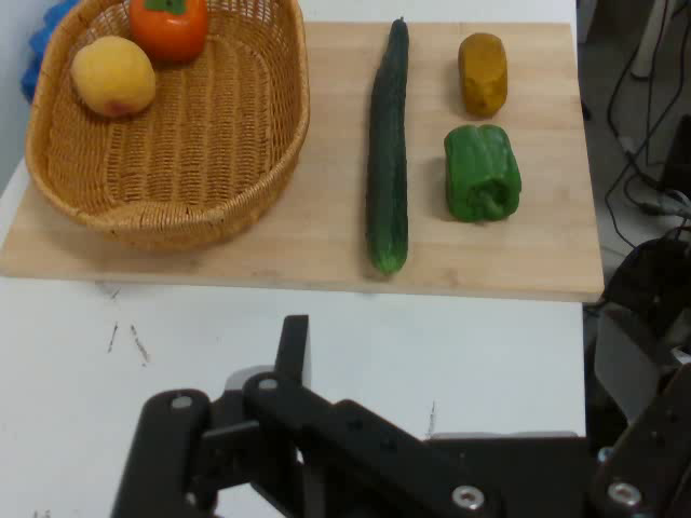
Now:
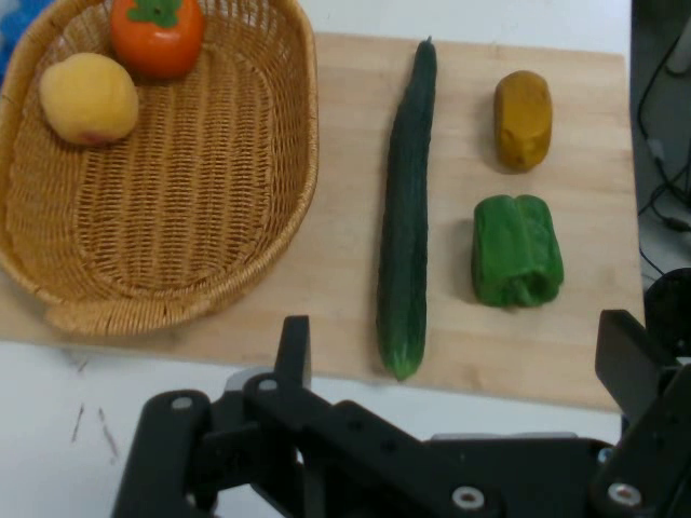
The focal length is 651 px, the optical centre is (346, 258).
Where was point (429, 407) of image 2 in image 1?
[415, 305]
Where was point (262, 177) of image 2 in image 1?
[263, 134]
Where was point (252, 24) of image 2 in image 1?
[249, 15]
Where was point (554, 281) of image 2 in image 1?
[514, 189]
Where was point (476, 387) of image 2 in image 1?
[454, 284]
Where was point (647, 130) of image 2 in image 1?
[617, 128]
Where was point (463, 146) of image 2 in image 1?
[435, 101]
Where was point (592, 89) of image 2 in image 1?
[543, 51]
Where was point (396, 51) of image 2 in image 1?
[374, 32]
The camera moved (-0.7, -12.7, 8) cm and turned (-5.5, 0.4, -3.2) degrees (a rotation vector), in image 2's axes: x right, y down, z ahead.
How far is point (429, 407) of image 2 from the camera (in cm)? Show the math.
Same point in image 1: (415, 305)
Lens distortion: small
With the camera's turn undone = (415, 305) rotated by (5.5, -0.4, 3.2) degrees = (409, 246)
Disparity in y = 246 - 407 = -161 px
Pixels from centre = 246 - 258 = -12 px
Depth = (focal length * move down - pixels from centre * move ahead) / disparity = (651 * (-12.7) - (-12) * 8) / (-161) = (-8267.7 - (-96)) / (-161) = -8171.7 / (-161) = 50.8 cm
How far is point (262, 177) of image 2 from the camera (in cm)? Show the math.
Same point in image 1: (263, 134)
Lens distortion: small
With the camera's turn undone = (263, 134) rotated by (5.5, -0.4, 3.2) degrees = (265, 63)
Disparity in y = 63 - 177 = -114 px
Pixels from centre = 63 - 258 = -195 px
Depth = (focal length * move down - pixels from centre * move ahead) / disparity = (651 * (-12.7) - (-195) * 8) / (-114) = (-8267.7 - (-1560)) / (-114) = -6707.7 / (-114) = 58.8 cm
